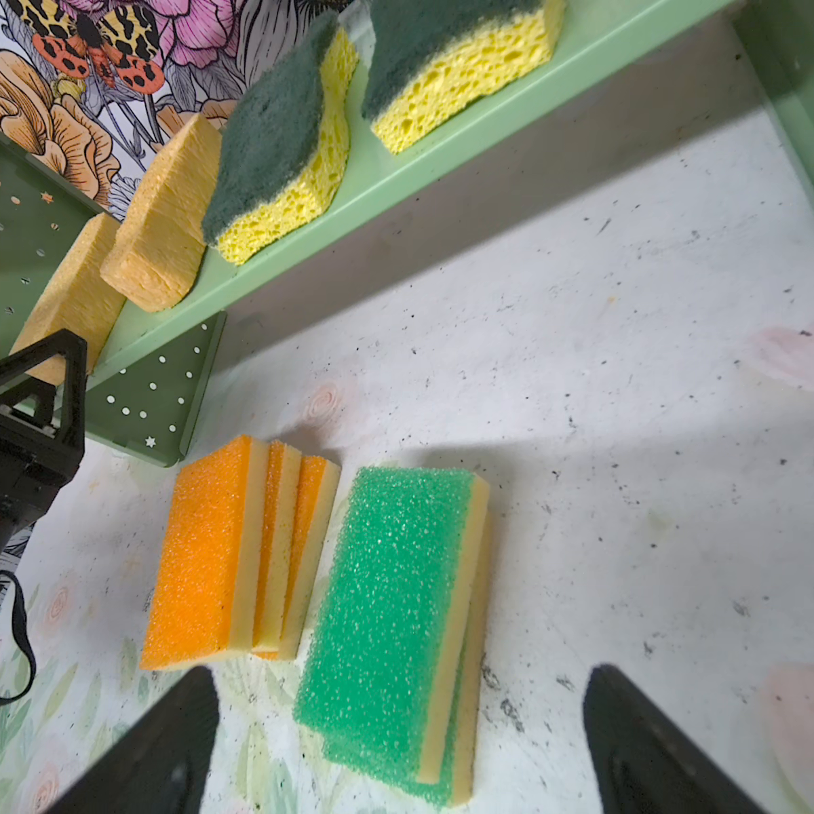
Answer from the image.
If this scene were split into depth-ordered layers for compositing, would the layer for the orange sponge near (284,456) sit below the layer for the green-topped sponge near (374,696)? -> yes
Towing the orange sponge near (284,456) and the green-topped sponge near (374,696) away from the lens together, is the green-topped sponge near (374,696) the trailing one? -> yes
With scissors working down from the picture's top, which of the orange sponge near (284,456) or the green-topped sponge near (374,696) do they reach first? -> the orange sponge
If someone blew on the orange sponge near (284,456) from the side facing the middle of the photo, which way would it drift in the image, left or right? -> left
